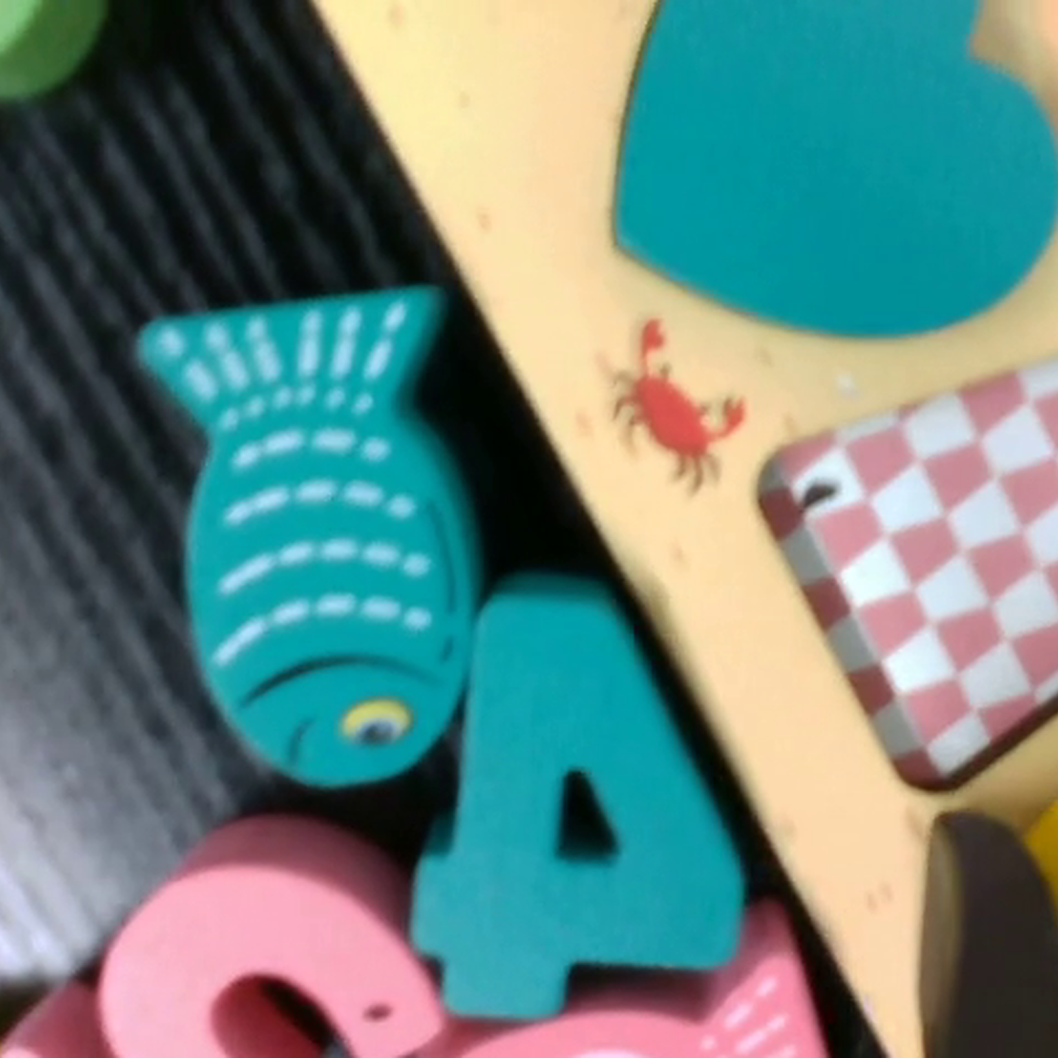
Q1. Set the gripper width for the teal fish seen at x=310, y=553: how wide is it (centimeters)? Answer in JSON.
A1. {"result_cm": 2.3}

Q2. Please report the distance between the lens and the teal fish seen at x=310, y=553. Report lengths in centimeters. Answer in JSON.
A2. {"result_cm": 10.5}

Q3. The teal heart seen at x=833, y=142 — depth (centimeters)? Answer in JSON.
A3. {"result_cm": 10.5}

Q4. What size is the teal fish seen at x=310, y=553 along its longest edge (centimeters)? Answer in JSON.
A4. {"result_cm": 3.9}

